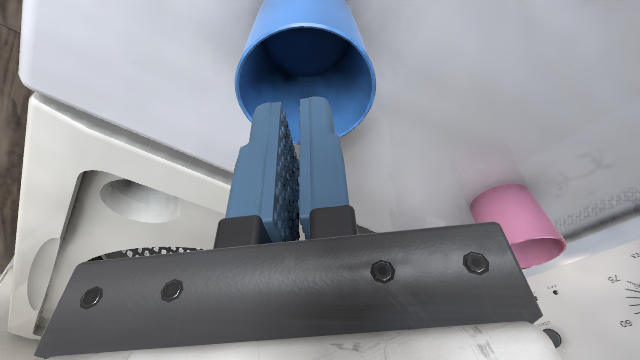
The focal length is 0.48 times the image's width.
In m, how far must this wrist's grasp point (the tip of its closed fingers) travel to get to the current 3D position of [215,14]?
0.109

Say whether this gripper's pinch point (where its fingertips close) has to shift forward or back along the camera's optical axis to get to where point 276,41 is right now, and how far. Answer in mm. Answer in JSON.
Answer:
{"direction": "forward", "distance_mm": 65}

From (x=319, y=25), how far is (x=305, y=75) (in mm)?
85

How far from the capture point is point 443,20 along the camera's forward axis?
0.626ft

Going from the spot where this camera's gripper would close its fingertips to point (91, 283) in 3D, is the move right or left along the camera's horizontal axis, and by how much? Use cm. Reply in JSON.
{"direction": "left", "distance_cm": 4.1}

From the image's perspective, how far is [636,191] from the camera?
13.07 inches

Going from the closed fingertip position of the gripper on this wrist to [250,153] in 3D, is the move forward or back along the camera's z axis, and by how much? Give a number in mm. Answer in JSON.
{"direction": "back", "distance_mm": 31}

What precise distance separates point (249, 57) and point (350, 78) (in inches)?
2.34

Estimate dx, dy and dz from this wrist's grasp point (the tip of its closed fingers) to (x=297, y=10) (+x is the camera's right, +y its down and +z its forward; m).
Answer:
(-0.002, -0.057, 0.009)

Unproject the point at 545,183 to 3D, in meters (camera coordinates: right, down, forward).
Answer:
(0.225, 0.003, 0.316)

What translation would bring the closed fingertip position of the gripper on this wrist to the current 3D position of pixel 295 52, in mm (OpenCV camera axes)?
(-7, -63, 71)

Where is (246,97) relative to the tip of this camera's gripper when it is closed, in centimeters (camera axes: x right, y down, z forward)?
(-2.9, -2.5, 3.3)

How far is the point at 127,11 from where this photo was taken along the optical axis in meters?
0.181

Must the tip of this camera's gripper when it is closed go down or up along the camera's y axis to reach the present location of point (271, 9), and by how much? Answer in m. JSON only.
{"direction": "up", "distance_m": 0.064}

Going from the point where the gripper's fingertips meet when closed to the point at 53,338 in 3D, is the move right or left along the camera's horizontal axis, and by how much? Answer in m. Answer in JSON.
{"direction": "left", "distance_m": 0.044}

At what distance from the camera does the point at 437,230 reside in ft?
0.218

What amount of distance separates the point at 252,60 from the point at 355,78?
59 mm

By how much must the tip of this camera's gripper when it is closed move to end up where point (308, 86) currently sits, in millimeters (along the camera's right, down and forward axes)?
(1, -44, 79)

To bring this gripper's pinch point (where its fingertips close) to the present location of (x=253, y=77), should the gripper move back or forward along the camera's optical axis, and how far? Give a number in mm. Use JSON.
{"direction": "forward", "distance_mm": 46}

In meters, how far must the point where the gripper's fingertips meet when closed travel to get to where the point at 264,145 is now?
0.032
